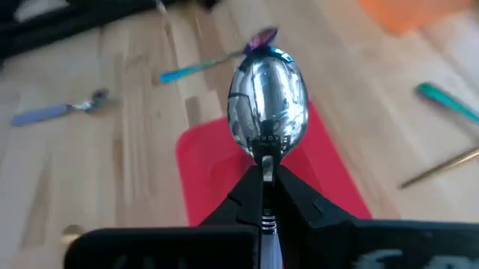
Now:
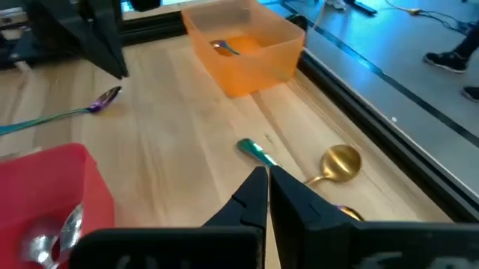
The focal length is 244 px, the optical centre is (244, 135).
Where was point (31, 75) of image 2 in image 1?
[169, 16]
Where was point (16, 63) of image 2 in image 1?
[157, 4]
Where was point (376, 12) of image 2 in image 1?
out of view
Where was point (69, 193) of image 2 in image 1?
hidden
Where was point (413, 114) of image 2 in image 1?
out of view
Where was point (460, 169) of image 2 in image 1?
out of view
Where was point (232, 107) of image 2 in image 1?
[398, 45]
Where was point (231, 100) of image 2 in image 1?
[395, 37]
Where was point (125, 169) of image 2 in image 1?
hidden
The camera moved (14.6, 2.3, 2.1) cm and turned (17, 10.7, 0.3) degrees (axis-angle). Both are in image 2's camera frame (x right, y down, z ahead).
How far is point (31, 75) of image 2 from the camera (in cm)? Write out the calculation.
Match in image 1: (169, 16)
Lens distortion: small
Corrected for the turn = (169, 16) rotated by (-17, -10.7, -0.3) degrees = (125, 92)
Disparity in x = 125 − 31 = 94 px
Pixels from centre = 125 − 244 = -119 px
Depth = (focal length × move right − pixels from centre × move ahead) ÷ disparity = (244 × 14.6 − (-119) × 2.1) ÷ 94 = (3562.4 − (-249.9)) ÷ 94 = 3812.3 ÷ 94 = 40.6 cm
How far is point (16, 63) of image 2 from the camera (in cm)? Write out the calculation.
Match in image 1: (157, 4)
Lens distortion: small
Corrected for the turn = (157, 4) rotated by (-17, -10.7, -0.3) degrees = (114, 80)
Disparity in x = 114 − 16 = 98 px
Pixels from centre = 114 − 244 = -130 px
Depth = (focal length × move right − pixels from centre × move ahead) ÷ disparity = (244 × 14.6 − (-130) × 2.1) ÷ 98 = (3562.4 − (-273)) ÷ 98 = 3835.4 ÷ 98 = 39.1 cm
